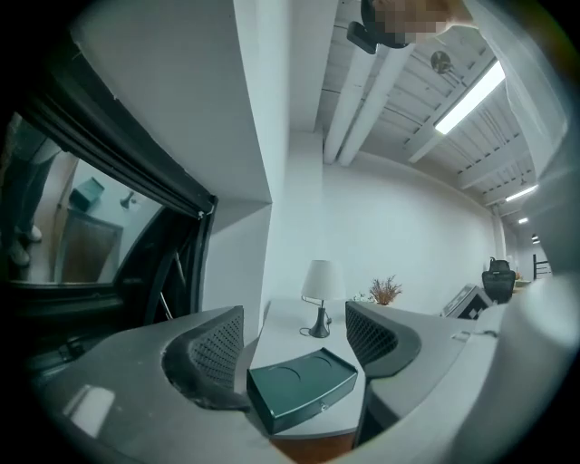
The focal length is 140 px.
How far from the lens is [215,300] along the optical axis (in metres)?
0.528

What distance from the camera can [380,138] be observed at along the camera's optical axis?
4.806ft

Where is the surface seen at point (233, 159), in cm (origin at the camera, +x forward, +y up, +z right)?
(33.5, 20.5, -16.5)

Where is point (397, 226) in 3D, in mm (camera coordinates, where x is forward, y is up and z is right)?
(1395, 86, 1251)

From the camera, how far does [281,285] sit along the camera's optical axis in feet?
3.730

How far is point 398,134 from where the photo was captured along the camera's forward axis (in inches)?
52.33

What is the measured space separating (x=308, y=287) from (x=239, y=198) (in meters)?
0.513

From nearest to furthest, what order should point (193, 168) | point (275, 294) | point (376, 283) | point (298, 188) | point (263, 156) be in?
point (263, 156) → point (193, 168) → point (376, 283) → point (275, 294) → point (298, 188)

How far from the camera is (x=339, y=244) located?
1.328 m

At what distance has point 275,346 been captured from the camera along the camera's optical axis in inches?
17.19

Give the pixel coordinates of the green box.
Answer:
(301, 384)

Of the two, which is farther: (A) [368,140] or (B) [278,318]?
(A) [368,140]

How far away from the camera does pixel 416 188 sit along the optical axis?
1.525 metres

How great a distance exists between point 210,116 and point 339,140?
4.630ft

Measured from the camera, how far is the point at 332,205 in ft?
4.633

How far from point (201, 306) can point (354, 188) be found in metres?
1.721

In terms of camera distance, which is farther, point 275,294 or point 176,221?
point 275,294

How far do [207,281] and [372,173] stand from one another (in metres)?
1.983
